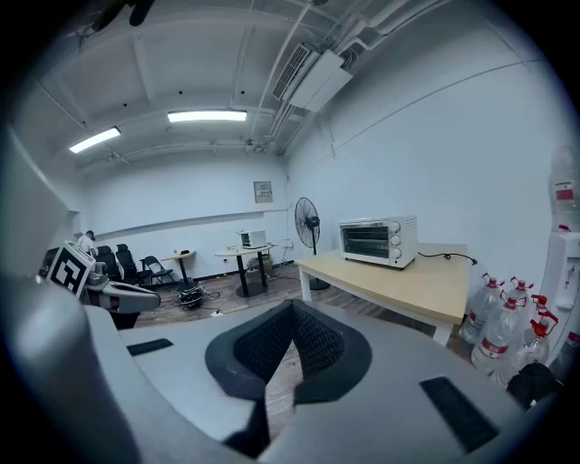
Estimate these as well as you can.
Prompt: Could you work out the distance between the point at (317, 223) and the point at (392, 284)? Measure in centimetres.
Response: Just about 161.4 centimetres.

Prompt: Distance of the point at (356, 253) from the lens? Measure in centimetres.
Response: It's roughly 81.5 centimetres from the lens.

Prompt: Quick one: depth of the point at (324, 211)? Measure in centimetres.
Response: About 238.9 centimetres from the camera.

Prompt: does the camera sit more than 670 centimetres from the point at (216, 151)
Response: nope

